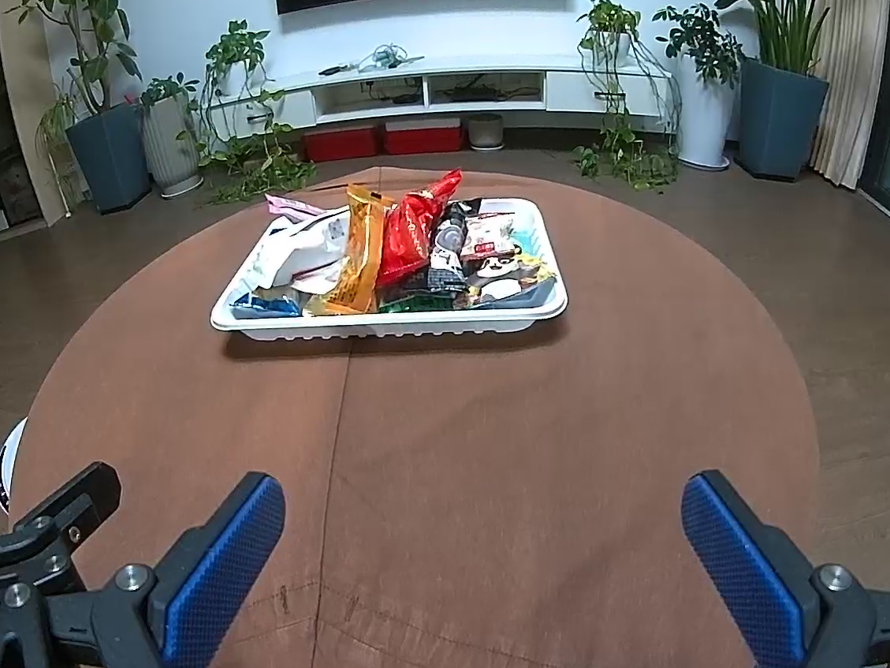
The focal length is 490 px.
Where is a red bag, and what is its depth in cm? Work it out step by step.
Pixel: (413, 231)
Opposite edges: (385, 215), (431, 233)
Size in pixels = sqrt((431 - 385)^2 + (233 - 215)^2) = 49 px
Physical size ≈ 4.1 cm
Depth = focal length * physical size / size in pixels = 490 * 4.1 / 49 = 41.0 cm
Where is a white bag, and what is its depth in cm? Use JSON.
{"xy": [299, 255], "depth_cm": 37.5}
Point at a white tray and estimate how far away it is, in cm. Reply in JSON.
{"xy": [393, 325], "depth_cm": 36.1}
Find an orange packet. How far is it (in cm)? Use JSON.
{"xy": [358, 255], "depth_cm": 36.4}
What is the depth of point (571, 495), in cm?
26.5
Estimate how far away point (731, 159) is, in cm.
218.3
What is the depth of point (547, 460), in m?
0.285
